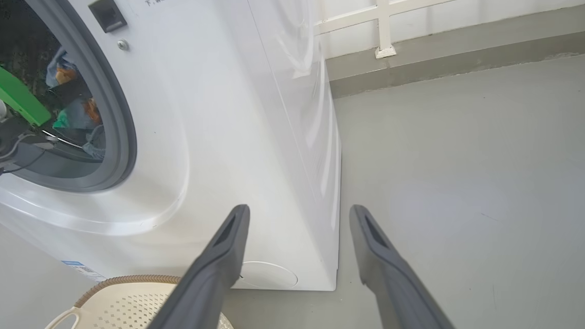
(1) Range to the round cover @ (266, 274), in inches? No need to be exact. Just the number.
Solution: 14
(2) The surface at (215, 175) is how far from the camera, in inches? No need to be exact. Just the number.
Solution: 10
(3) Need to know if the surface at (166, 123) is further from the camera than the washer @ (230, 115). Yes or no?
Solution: yes
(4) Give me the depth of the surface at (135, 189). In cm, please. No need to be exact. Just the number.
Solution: 31
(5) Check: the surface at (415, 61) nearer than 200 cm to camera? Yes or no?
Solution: yes
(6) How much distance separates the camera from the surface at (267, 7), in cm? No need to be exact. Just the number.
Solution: 22
